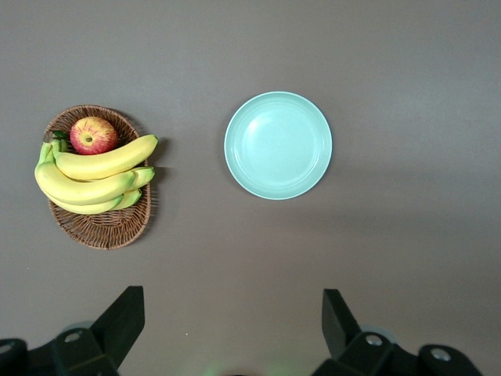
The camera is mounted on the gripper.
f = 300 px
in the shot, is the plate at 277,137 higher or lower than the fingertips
higher
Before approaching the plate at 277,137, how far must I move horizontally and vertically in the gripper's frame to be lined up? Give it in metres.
right: 0.056 metres; up: 0.128 metres
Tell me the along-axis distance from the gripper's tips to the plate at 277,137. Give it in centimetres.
42.7 centimetres
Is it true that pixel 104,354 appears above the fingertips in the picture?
no
